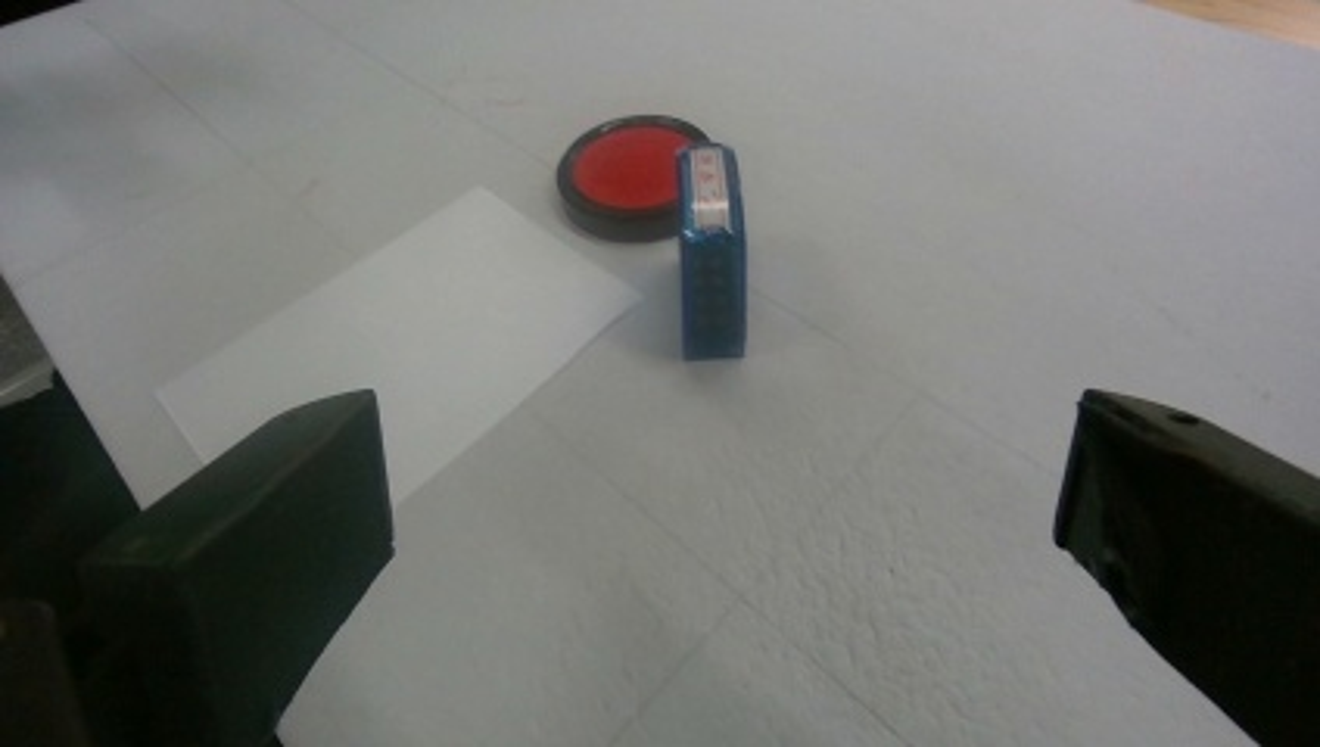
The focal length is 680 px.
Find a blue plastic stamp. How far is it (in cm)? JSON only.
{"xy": [711, 238], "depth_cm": 19.6}
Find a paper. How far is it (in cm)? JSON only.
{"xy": [459, 315], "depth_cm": 25.6}
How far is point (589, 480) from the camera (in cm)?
21.1
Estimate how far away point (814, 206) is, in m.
0.280
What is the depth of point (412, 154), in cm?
31.9
